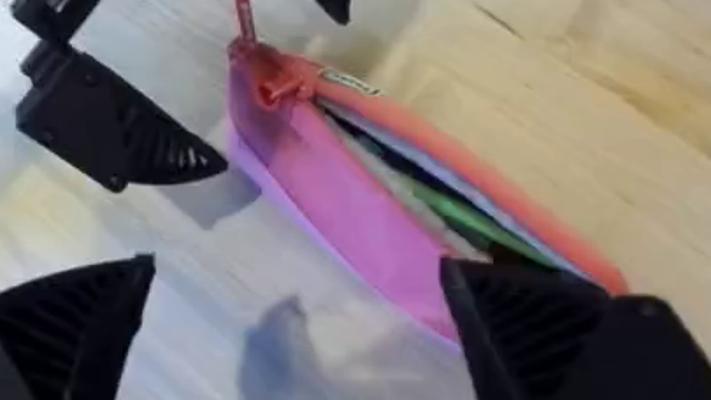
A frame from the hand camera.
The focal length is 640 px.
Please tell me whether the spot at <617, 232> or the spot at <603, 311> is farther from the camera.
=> The spot at <617, 232>.
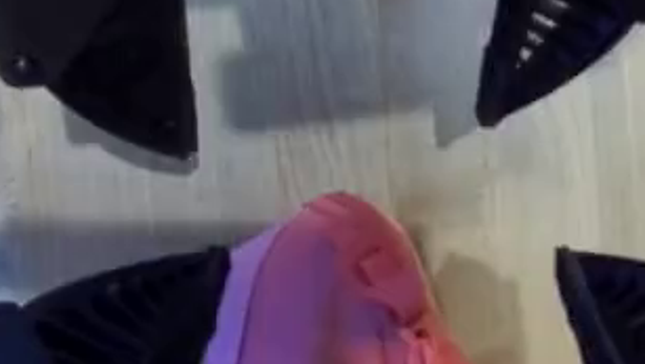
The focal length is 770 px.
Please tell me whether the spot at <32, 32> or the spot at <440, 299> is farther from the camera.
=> The spot at <440, 299>.
